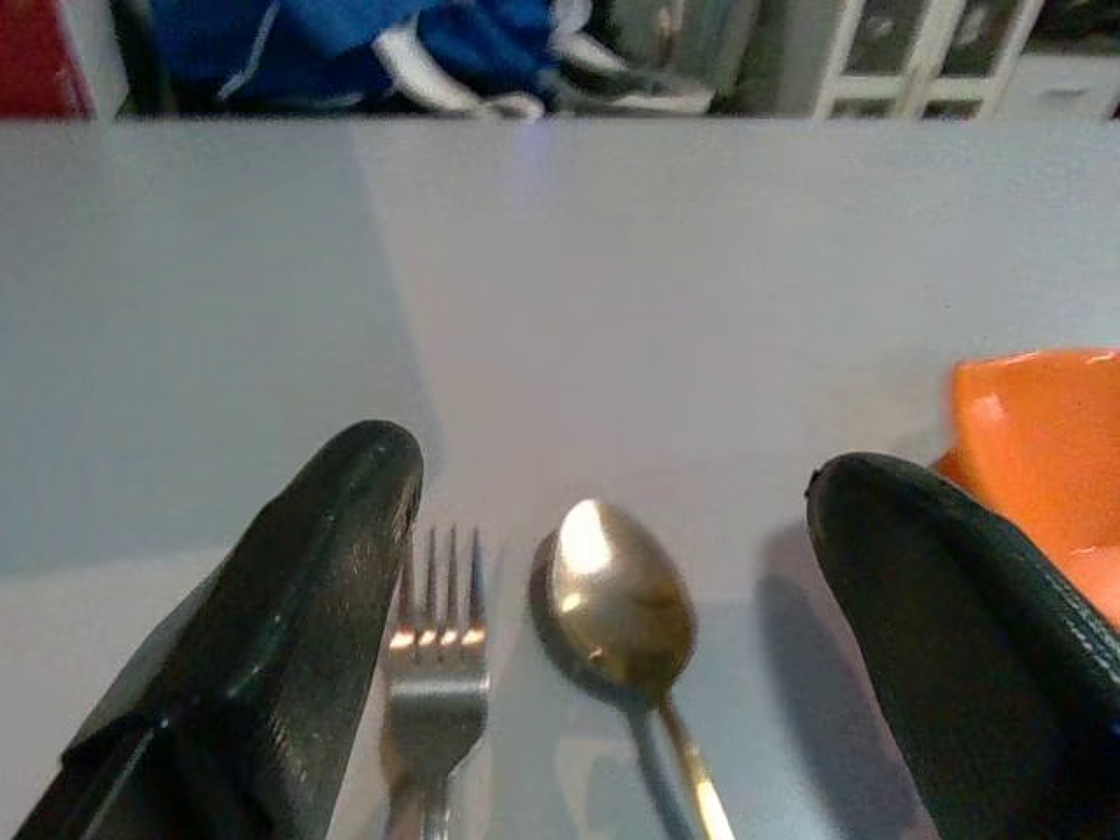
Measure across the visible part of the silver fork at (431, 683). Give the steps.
Real size: about 2.6 cm
Edge pixels: (389, 685), (489, 682)
Apparent size = sqrt((489 - 389)^2 + (685 - 682)^2) = 100 px
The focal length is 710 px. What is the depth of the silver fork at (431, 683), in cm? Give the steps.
Distance = focal length * real size / apparent size = 710 * 2.6 / 100 = 18.5 cm
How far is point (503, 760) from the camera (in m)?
0.18
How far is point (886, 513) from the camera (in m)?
0.09
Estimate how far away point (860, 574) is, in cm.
9.2
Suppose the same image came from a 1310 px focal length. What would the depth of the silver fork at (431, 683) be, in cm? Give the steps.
Distance = focal length * real size / apparent size = 1310 * 2.6 / 100 = 34.1 cm
